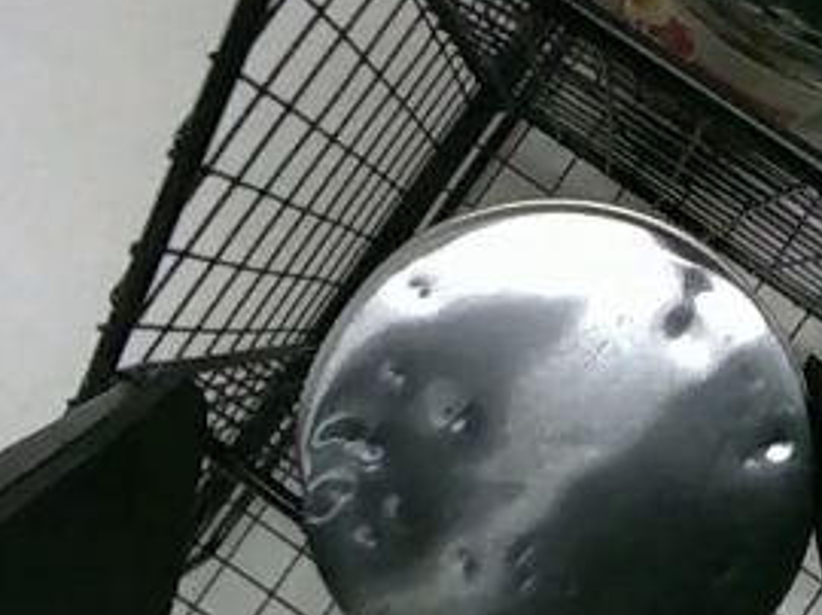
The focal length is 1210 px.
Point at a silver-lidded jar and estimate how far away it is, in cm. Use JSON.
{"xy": [558, 452], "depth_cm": 12.7}
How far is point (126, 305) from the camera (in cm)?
16.1
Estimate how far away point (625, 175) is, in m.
0.297
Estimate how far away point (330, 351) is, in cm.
13.1
